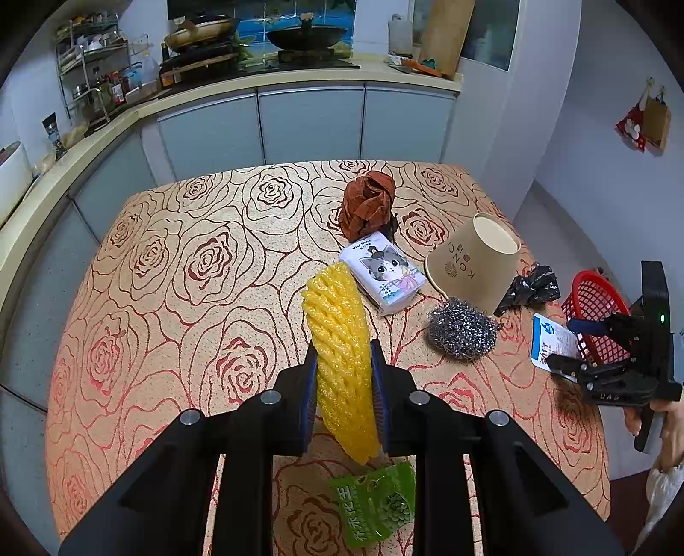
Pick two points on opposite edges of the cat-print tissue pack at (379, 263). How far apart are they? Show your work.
Actual span ≈ 7.9 cm
Edge pixels: (361, 238), (408, 304)
Apparent span = √((408 − 361)² + (304 − 238)²) = 81 px
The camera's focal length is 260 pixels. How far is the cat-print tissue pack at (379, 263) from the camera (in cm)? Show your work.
Distance from the camera = focal length × actual span ÷ apparent span = 260 × 7.9 ÷ 81 = 25.4 cm
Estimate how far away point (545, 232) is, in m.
1.415
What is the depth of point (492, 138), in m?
0.690
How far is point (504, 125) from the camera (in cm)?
62.2
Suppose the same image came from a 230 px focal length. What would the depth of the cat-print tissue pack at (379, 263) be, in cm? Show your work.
Distance from the camera = focal length × actual span ÷ apparent span = 230 × 7.9 ÷ 81 = 22.4 cm
